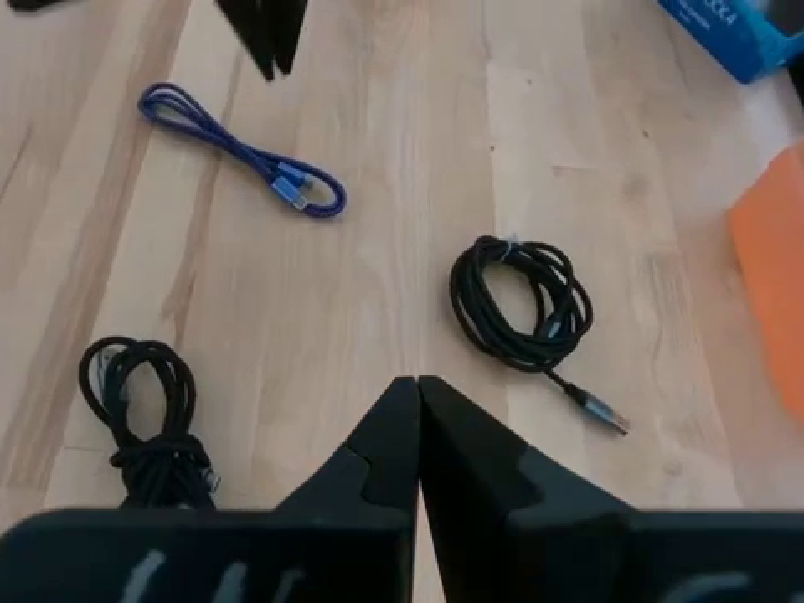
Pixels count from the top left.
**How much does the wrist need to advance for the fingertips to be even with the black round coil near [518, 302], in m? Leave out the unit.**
0.224

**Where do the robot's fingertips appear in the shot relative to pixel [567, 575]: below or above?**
above

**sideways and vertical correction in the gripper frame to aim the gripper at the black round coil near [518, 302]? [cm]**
right by 8.8 / down by 6.3

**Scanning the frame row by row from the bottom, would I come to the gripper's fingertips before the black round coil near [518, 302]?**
yes

